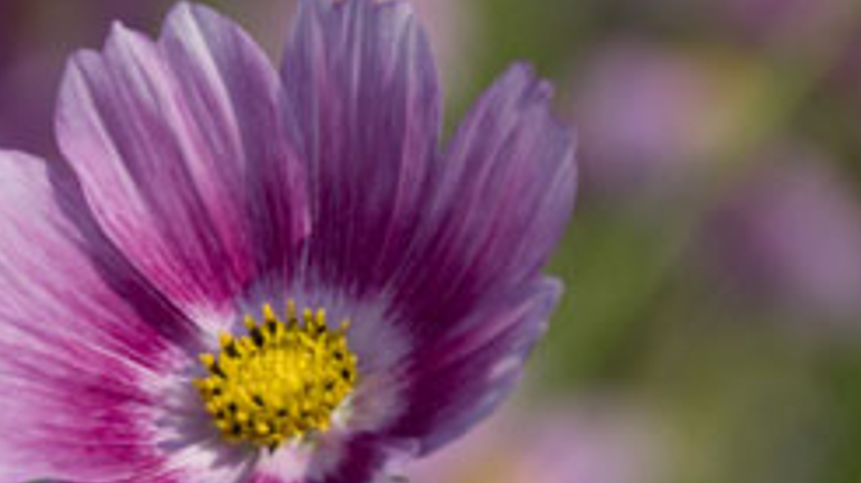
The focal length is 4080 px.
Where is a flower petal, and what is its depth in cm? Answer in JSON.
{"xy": [187, 159], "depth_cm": 38.7}
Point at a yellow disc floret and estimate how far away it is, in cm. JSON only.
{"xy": [278, 376], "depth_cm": 40.2}
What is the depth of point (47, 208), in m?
0.388
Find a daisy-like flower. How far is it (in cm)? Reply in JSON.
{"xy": [232, 281], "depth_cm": 40.5}
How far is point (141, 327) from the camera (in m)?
0.405
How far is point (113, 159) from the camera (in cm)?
38.7
